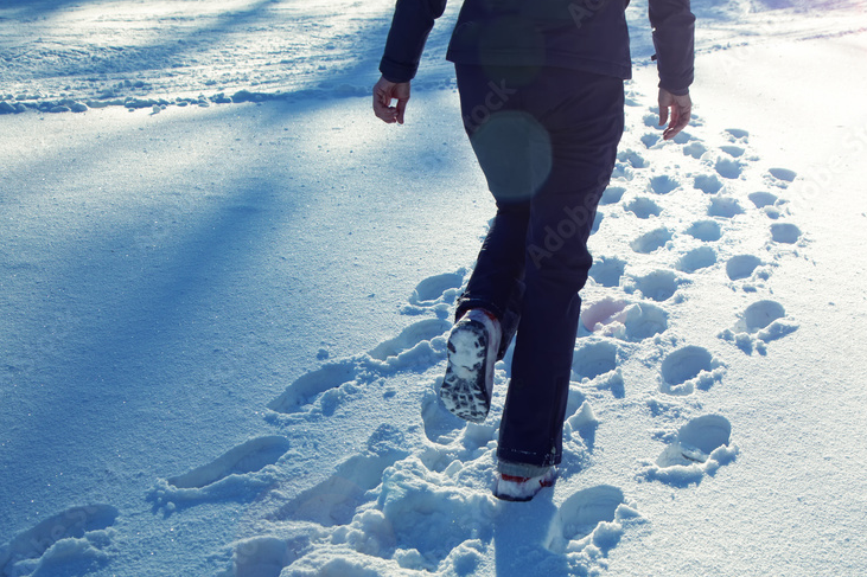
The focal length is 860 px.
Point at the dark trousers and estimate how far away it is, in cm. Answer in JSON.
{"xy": [539, 228], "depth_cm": 162.9}
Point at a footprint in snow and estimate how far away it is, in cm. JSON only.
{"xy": [56, 547], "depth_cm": 166.7}
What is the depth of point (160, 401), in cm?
202.9
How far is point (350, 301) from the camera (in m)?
2.386
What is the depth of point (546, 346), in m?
1.690
